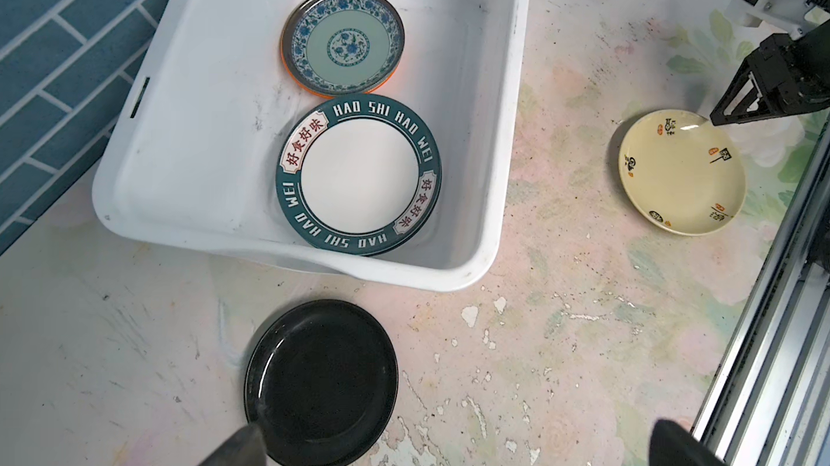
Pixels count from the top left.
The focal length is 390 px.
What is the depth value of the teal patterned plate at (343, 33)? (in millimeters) 487
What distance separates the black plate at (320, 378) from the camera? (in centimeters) 39.8
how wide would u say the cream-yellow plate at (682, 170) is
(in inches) 5.9
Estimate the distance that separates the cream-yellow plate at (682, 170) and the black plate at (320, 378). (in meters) 0.471
